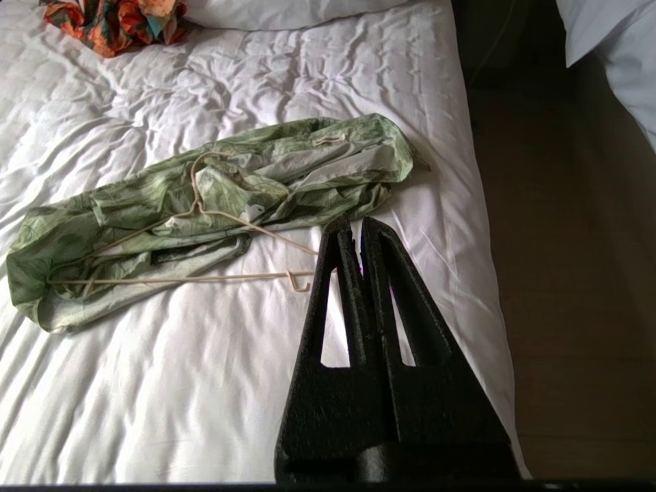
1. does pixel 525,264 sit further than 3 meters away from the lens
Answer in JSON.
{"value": false}
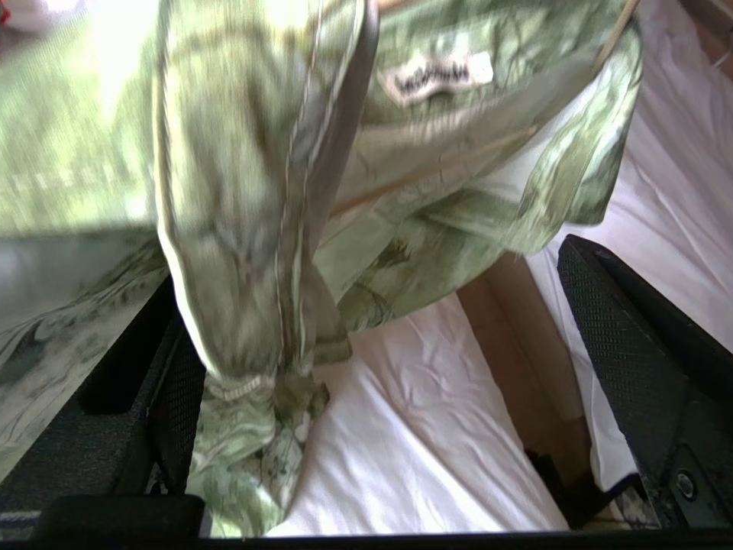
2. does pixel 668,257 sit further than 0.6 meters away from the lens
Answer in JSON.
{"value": true}
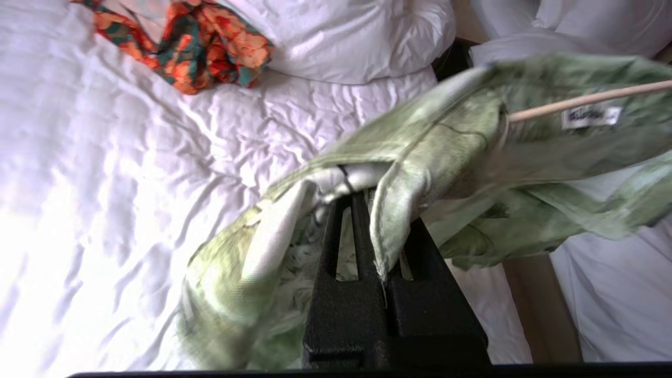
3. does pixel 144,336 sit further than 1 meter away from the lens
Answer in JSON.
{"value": false}
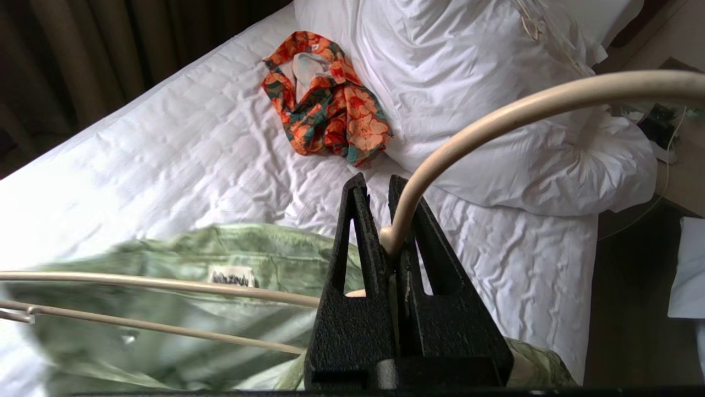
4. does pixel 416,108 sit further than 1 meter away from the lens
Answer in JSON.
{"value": false}
